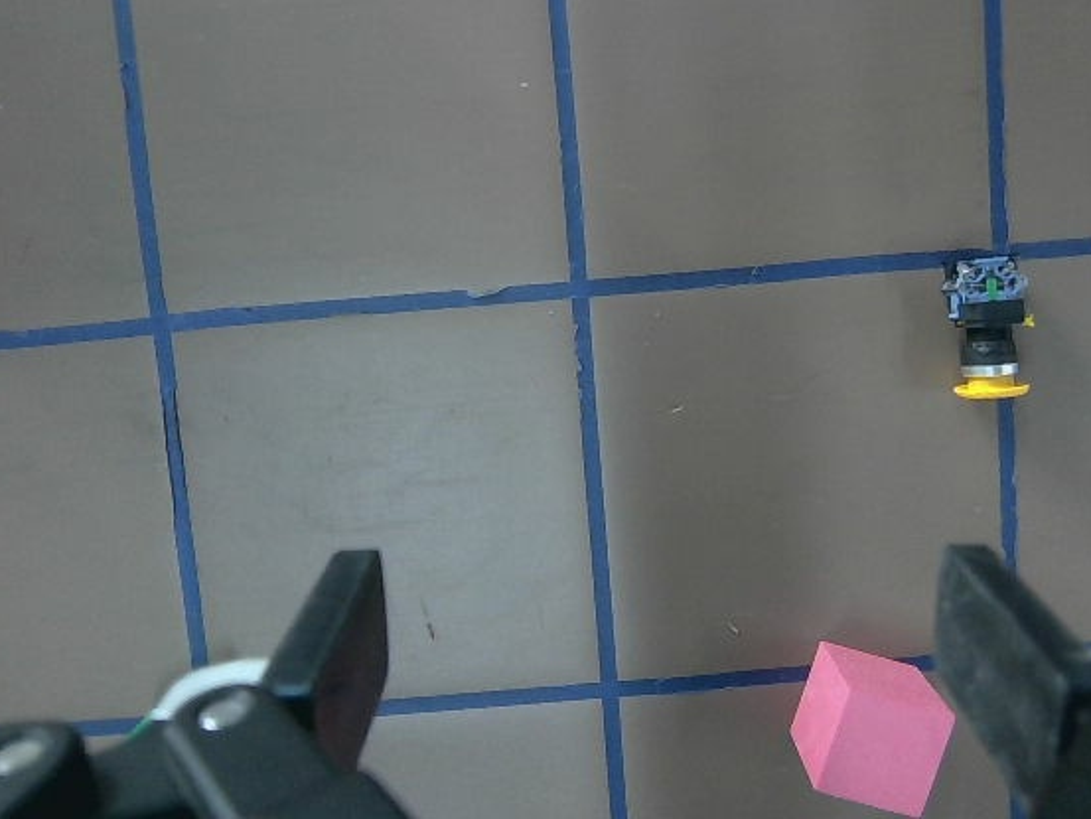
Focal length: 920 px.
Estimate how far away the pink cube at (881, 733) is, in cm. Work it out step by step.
Real span ≈ 7.9 cm
Edges: (800, 706), (942, 754)
Span in pixels = sqrt((942 - 800)^2 + (754 - 706)^2) = 150 px
Distance from the camera = focal length * real span / span in pixels = 920 * 7.9 / 150 = 48.5 cm
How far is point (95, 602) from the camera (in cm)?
53.8
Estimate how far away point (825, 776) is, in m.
0.480
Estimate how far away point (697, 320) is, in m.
0.523
